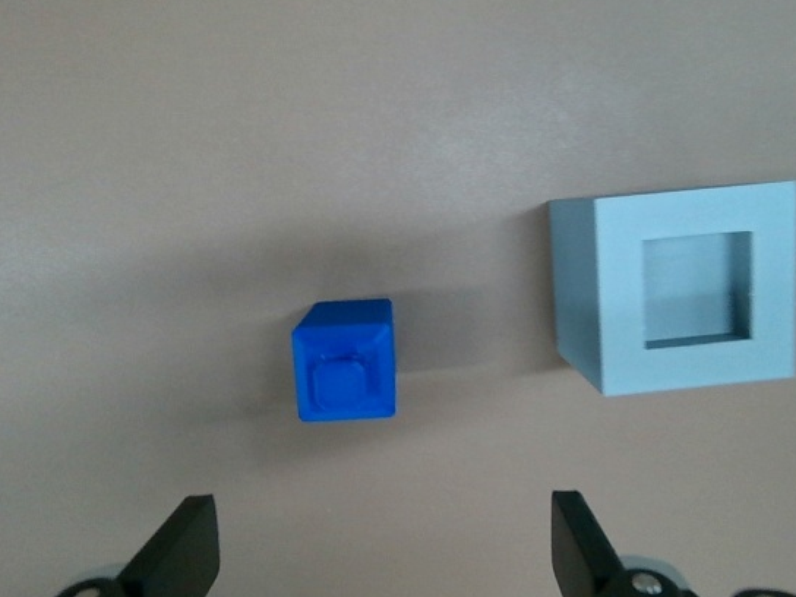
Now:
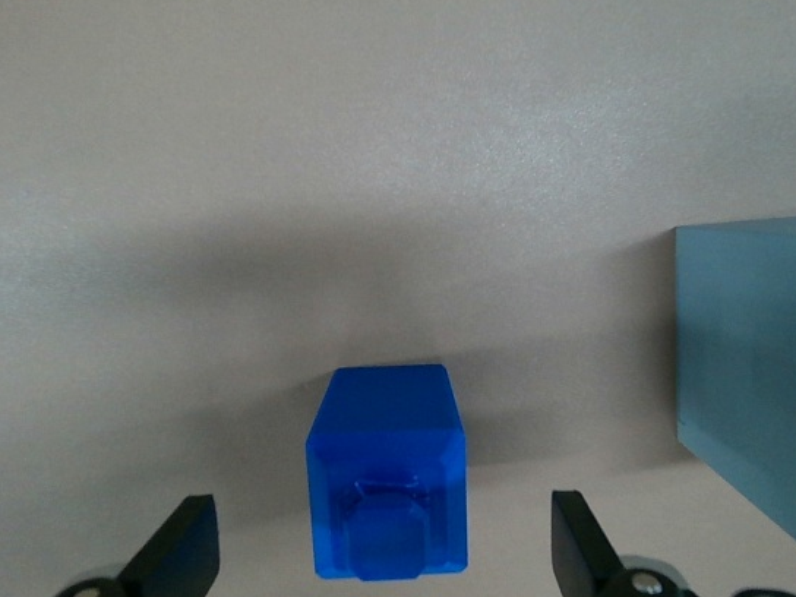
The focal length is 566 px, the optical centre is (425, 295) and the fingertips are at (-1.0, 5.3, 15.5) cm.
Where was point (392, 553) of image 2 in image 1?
[343, 393]
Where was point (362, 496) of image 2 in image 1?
[324, 361]
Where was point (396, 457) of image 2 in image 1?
[347, 341]
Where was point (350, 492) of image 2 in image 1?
[318, 359]
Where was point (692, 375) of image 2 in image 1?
[560, 302]
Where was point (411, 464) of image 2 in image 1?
[356, 343]
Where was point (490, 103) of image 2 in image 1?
[417, 116]
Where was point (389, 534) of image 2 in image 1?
[341, 381]
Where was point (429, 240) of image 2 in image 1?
[377, 212]
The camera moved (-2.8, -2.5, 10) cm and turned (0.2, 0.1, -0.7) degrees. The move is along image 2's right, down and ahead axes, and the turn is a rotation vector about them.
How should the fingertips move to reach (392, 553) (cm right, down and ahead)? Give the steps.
Match in image 1: (343, 393)
Lens distortion: small
Without the rotation = (343, 393) rotated by (-0.2, -0.1, 0.7) degrees = (341, 394)
Parallax in y = 394 − 553 = -159 px
Pixels from centre = 394 − 295 = 99 px
Depth = (focal length × move down − pixels from centre × move ahead) / parallax = (566 × (-2.5) − 99 × 10) / (-159) = (-1415 − 990) / (-159) = -2405 / (-159) = 15.1 cm
Right of the camera = (x − centre x) × depth / focal length = (392 − 425) × 15.1 / 566 = -0.9 cm
Down from the camera = (y − centre y) × depth / focal length = (553 − 295) × 15.1 / 566 = 6.9 cm
Offset = (right, down, depth) − fingertips = (-0.9, 6.9, 15.1) − (-1.0, 5.3, 15.5) = (0.1, 1.6, -0.4) cm
Between the fingers? maybe
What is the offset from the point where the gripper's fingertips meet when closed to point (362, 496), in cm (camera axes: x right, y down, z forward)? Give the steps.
Match in image 1: (324, 361)
Lens distortion: small
Without the rotation = (324, 361) rotated by (-0.2, -0.1, 0.7) degrees = (322, 362)
Parallax in y = 362 − 496 = -134 px
Pixels from centre = 362 − 295 = 67 px
Depth = (focal length × move down − pixels from centre × move ahead) / parallax = (566 × (-2.5) − 67 × 10) / (-134) = (-1415 − 670) / (-134) = -2085 / (-134) = 15.6 cm
Right of the camera = (x − centre x) × depth / focal length = (362 − 425) × 15.6 / 566 = -1.7 cm
Down from the camera = (y − centre y) × depth / focal length = (496 − 295) × 15.6 / 566 = 5.5 cm
Offset = (right, down, depth) − fingertips = (-1.7, 5.5, 15.6) − (-1.0, 5.3, 15.5) = (-0.7, 0.2, 0.1) cm
Between the fingers? yes
